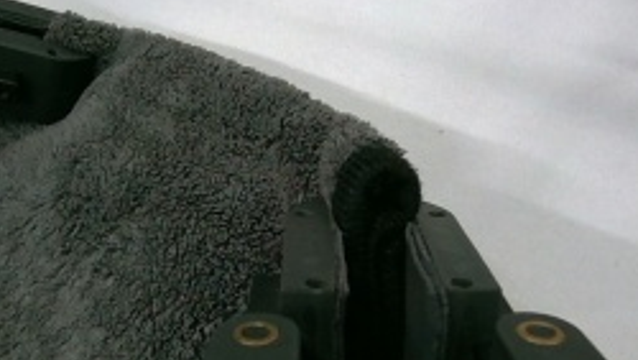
Q1. How far does the camera sit from the towel near 37,274? Measure in mm.
A1. 118

Q2. Straight-line distance, the towel near 37,274 to pixel 246,3? Measure in mm.
A2. 107

Q3. depth of pixel 16,121
Measure in mm.
A3. 164

Q4. Farther one, pixel 141,19 or pixel 562,34?
A4. pixel 141,19

Q5. pixel 534,322 or pixel 31,338 nearer to camera
A5. pixel 534,322

Q6. Give me the depth of pixel 246,3. Measure in mm.
A6. 182

Q7. Pixel 264,322 — depth? Measure in mm.
A7. 69

